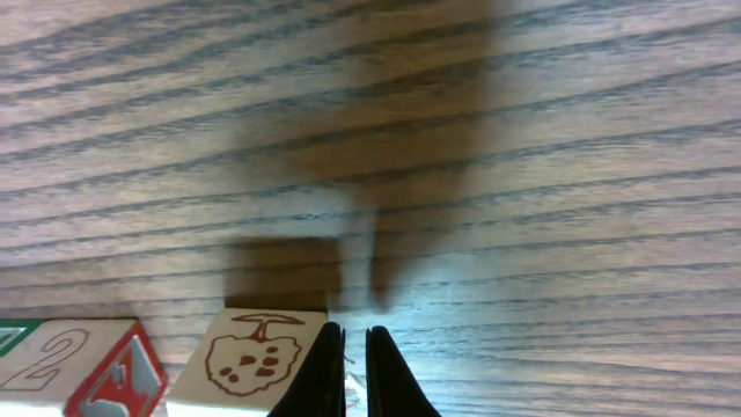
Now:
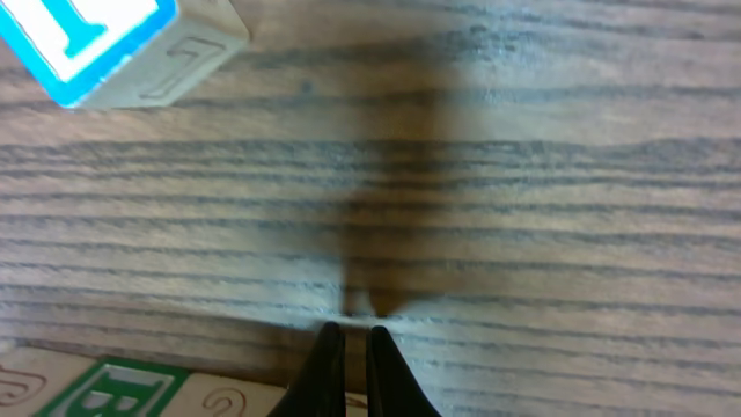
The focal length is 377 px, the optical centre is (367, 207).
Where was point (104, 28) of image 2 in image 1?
out of view
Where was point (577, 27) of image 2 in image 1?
out of view
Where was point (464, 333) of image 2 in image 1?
[272, 233]
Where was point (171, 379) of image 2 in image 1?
[22, 330]
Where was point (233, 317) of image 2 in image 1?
[53, 261]
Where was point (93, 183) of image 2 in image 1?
out of view
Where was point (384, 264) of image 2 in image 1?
[160, 176]
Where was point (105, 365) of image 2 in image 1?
out of view
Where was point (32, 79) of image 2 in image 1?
out of view
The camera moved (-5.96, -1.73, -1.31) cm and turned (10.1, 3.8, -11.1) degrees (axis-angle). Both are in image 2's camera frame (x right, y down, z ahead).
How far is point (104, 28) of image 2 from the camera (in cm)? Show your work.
In image 1: out of view, so can't triangulate
Estimated depth ≈ 6.1 cm
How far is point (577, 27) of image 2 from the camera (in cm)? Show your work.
In image 1: out of view, so can't triangulate
Estimated depth ≈ 8.1 cm
